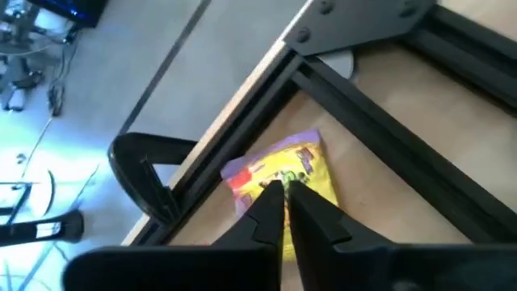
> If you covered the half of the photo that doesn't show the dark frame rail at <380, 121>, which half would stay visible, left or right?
right
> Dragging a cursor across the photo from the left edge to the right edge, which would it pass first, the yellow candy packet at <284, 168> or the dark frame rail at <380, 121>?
the yellow candy packet
